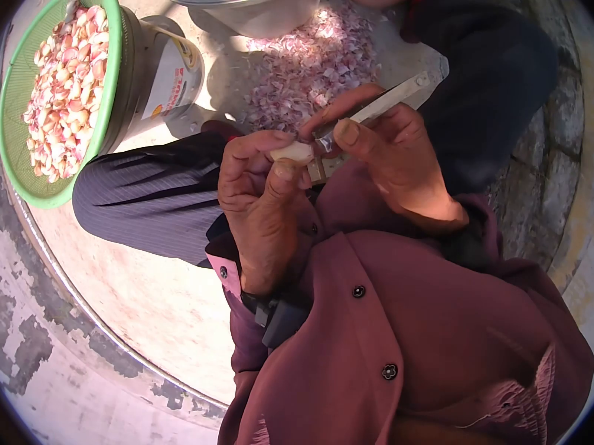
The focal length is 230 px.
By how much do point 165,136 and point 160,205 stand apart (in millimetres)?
502

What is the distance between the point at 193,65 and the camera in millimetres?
411

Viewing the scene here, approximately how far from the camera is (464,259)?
0.659 feet

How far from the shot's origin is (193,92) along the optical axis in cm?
48.1

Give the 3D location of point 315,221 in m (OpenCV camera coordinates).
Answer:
(0.022, -0.001, 0.279)

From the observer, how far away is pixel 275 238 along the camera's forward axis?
0.183 metres

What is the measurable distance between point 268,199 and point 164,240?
0.531 feet

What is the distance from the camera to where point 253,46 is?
45.7 centimetres

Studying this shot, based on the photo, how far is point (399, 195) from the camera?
6.45 inches

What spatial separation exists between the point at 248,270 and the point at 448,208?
19.4 cm

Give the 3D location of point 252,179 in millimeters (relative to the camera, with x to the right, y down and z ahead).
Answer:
(-38, -37, 192)

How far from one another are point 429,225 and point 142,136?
0.792 m

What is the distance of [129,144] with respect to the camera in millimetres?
571

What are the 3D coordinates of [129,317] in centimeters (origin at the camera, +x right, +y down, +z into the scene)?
(-113.2, 65.7, 113.8)

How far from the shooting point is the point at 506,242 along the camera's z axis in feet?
3.279

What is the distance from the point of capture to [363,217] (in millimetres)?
260

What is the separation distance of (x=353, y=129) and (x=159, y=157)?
256 millimetres
